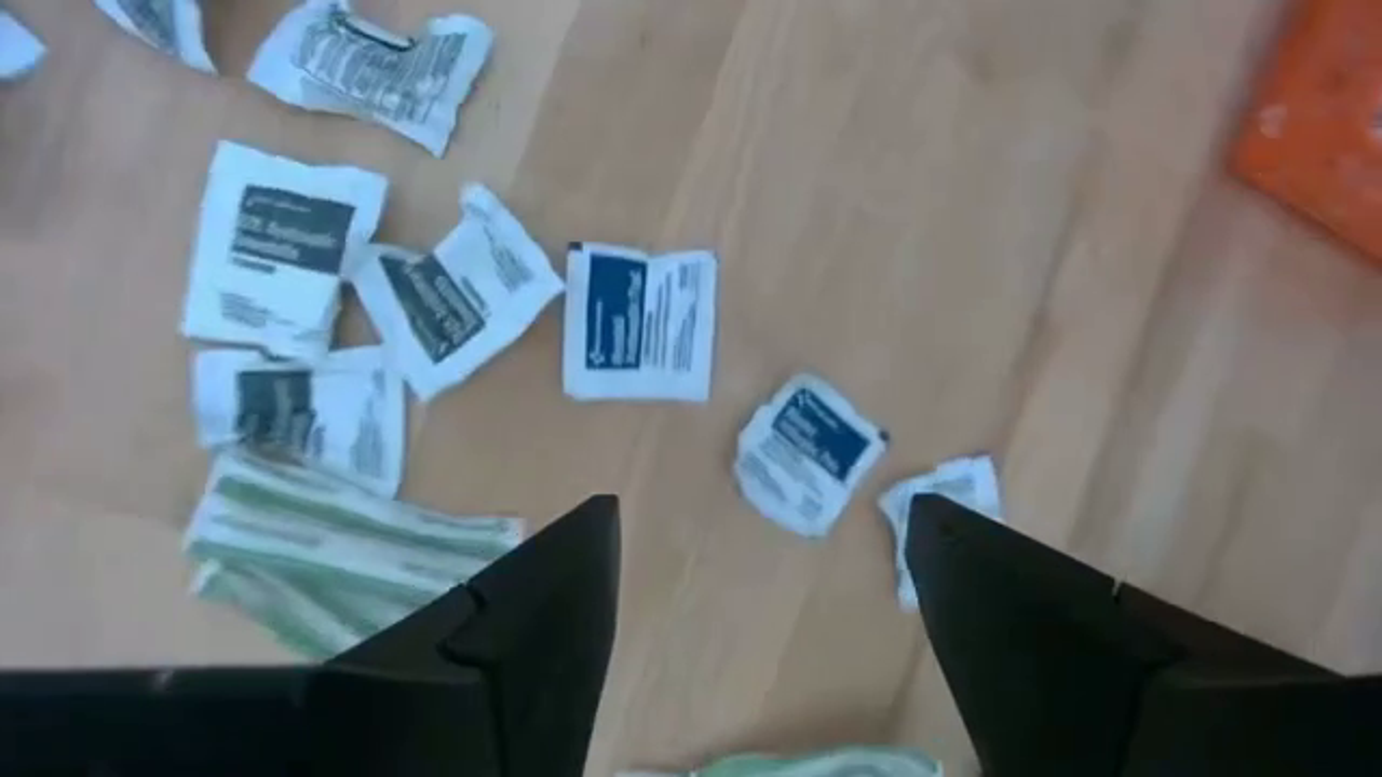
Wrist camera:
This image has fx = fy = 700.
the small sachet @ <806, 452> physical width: 1.8 inches
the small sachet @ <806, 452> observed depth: 9.4 inches
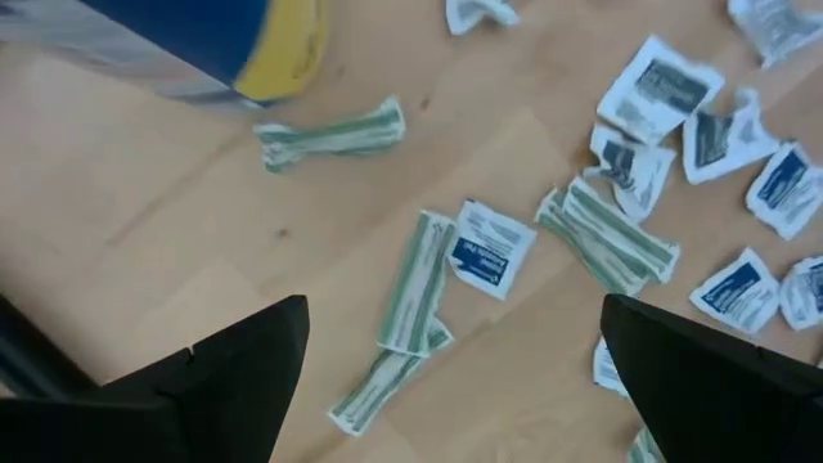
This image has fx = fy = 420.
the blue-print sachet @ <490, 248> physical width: 1.8 inches
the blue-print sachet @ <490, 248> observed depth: 9.9 inches
